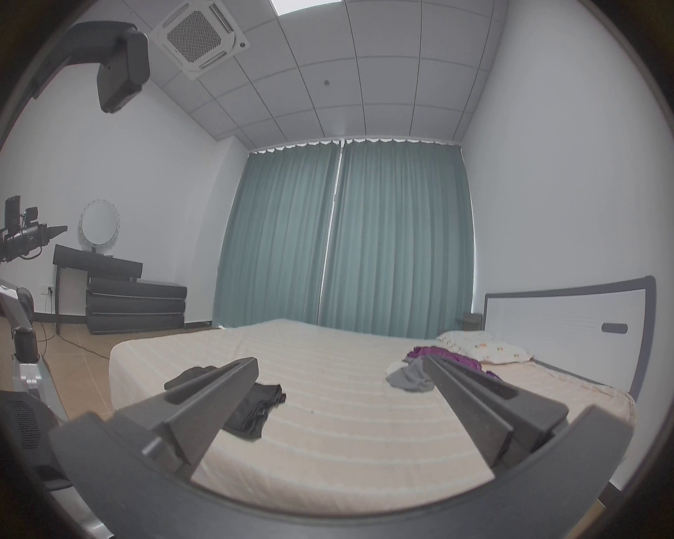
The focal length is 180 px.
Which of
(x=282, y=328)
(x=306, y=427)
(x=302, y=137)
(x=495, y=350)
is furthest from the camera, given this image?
(x=302, y=137)

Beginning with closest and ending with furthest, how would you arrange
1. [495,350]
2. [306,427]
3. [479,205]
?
[306,427]
[495,350]
[479,205]

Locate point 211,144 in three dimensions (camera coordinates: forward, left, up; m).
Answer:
(2.206, 2.013, 2.017)

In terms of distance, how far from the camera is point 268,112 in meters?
1.830

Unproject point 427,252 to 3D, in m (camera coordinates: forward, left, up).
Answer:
(1.848, -0.987, 0.184)

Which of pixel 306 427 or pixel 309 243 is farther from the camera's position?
pixel 309 243

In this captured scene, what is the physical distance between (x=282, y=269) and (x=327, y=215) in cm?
85.9

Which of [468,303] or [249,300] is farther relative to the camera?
[249,300]

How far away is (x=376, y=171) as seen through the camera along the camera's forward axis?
2108 millimetres

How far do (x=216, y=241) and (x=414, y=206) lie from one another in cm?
267.9

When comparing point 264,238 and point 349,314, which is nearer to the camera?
point 349,314

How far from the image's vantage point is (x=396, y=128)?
1964 millimetres

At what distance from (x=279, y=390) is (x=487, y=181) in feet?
7.727

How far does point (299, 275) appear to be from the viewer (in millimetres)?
2121

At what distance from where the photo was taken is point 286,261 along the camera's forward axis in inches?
86.00

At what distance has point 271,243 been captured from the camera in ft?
7.439

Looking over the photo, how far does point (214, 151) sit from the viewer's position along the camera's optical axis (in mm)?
2231

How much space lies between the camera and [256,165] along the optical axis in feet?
8.402

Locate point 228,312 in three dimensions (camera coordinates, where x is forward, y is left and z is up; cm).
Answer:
(227.2, 151.1, -58.9)

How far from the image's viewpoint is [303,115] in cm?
190.0

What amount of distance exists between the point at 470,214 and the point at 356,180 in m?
1.450

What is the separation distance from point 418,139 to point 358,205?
1379mm

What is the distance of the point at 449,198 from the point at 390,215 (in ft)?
2.512
